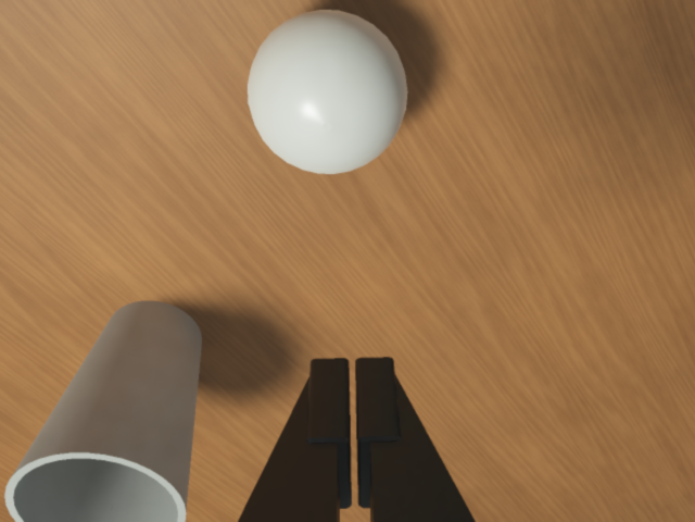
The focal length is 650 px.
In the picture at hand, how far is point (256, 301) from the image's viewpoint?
32.4 centimetres

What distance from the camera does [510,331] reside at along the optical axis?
0.338 metres

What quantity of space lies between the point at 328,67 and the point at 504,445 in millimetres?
272

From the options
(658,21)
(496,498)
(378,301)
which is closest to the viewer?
(658,21)

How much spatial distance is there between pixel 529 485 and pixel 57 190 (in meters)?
0.325

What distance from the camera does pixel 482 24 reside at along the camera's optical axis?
24.8 cm

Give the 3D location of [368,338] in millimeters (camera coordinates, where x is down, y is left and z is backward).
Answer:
(41, -11, -340)

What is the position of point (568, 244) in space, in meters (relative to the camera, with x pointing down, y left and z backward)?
(-0.008, -0.105, -0.307)

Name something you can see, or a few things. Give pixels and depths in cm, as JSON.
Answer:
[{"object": "cup", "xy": [118, 423], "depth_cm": 25.0}, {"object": "ball", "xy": [327, 91], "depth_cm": 20.6}]

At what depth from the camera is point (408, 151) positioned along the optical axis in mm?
278

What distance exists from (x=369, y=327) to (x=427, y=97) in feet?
0.410

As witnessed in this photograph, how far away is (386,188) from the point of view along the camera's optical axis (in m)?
0.288

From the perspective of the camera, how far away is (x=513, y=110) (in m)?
0.268

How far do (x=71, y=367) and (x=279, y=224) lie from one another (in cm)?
14.5

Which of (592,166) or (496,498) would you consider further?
(496,498)

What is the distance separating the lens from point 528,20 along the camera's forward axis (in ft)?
0.811

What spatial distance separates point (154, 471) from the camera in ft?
0.797

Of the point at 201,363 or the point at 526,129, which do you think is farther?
the point at 201,363
